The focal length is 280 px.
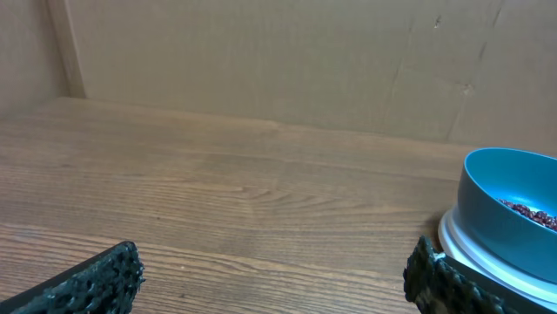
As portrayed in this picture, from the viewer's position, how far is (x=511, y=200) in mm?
355

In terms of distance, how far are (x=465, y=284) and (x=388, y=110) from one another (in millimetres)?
571

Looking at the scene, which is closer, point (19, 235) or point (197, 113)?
point (19, 235)

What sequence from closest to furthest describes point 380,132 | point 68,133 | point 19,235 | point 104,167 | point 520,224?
point 520,224
point 19,235
point 104,167
point 68,133
point 380,132

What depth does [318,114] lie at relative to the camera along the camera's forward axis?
2.015 feet

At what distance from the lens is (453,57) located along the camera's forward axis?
536mm

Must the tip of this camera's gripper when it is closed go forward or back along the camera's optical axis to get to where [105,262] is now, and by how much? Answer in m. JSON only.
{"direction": "back", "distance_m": 0.018}

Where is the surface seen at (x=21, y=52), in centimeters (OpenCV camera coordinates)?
(-50.1, -20.4, 54.3)

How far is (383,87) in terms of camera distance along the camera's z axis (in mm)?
575

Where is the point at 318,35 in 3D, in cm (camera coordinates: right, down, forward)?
(7.5, -23.4, 53.9)

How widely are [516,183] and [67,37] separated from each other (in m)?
0.828

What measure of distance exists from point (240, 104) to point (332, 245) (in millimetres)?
392

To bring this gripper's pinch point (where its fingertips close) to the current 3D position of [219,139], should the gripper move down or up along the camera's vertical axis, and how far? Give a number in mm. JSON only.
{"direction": "up", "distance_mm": 67}

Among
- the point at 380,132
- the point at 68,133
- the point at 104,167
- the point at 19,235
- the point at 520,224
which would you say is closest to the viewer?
the point at 520,224

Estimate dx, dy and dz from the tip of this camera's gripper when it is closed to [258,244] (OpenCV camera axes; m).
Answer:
(-0.024, 0.064, 0.224)

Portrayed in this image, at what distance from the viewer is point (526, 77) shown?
540 millimetres

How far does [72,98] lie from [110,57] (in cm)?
14.6

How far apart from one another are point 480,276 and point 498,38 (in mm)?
617

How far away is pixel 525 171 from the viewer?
34.8 centimetres

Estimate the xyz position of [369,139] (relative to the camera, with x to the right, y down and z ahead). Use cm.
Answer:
(18.6, -3.9, 58.7)

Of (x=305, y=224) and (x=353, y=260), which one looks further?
(x=305, y=224)

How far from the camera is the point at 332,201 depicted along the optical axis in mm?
397

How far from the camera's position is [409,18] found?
0.511 m

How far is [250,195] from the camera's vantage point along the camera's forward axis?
39.3 centimetres

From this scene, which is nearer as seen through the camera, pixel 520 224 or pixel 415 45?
pixel 520 224

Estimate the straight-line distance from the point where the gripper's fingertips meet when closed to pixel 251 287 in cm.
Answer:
20.1

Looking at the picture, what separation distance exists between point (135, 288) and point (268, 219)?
0.874ft
